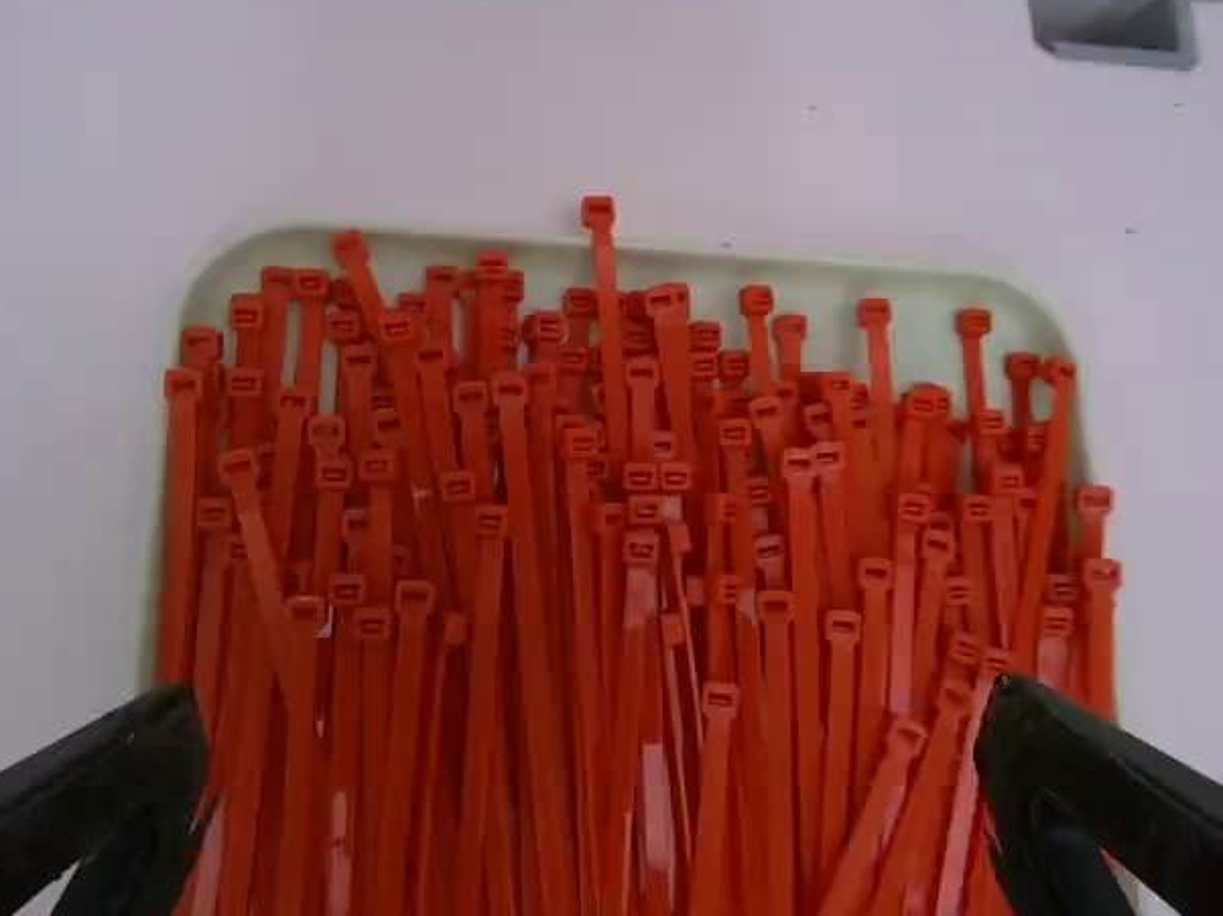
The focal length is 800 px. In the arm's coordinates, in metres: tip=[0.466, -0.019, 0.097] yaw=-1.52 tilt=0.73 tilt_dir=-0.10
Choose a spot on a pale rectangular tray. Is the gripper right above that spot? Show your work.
Pale rectangular tray: at (817, 277)
Going straight down, the gripper lands at: (536, 686)
Offset right in the picture ~ 0.084 m
Offset up in the picture ~ 0.119 m
Picture right, in the arm's axes = (cos(yaw), sin(yaw)) = (cos(-1.52), sin(-1.52)) = (0.051, -0.999)
Picture up, in the arm's axes = (-sin(yaw), cos(yaw)) = (0.999, 0.051)
Move = offset right * picture right + offset up * picture up = 0.084 * (0.051, -0.999) + 0.119 * (0.999, 0.051) = (0.123, -0.078) m
New position = tip + move = (0.466, -0.019) + (0.123, -0.078) = (0.589, -0.097) m
Distance to move = sqrt(0.123**2 + (-0.078)**2) = 0.146 m
Lined up (within 0.02 m)? 0.146 >= 0.02, so no
